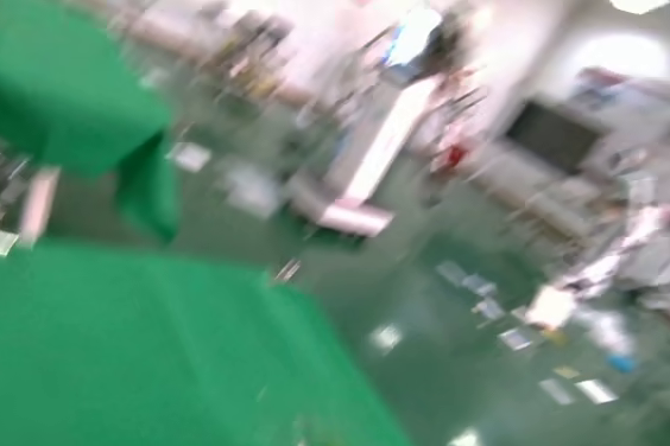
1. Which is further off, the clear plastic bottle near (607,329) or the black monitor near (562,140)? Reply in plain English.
The black monitor is the more distant one.
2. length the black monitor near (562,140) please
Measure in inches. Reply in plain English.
It measures roughly 38.5 inches.
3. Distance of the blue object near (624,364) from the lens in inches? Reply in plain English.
Its depth is about 150.3 inches.
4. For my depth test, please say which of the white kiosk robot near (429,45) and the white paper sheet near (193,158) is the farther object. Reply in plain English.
I'd go with the white paper sheet.
